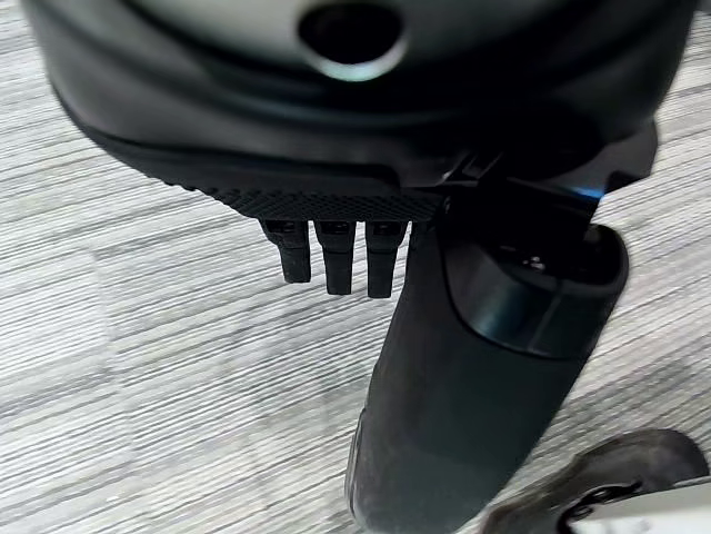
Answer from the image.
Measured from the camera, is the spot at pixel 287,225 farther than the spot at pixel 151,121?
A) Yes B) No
A
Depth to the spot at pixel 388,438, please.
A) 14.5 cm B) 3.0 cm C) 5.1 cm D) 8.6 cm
D
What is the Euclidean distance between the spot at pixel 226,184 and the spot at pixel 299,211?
2.2 cm
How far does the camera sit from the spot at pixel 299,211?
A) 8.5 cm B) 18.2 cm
A
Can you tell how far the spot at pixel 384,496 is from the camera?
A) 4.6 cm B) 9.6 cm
B
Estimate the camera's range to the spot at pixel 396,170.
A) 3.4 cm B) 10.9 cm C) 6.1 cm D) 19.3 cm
C
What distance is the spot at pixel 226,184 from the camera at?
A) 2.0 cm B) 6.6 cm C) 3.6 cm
B
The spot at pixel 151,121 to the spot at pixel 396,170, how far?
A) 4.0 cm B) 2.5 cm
A
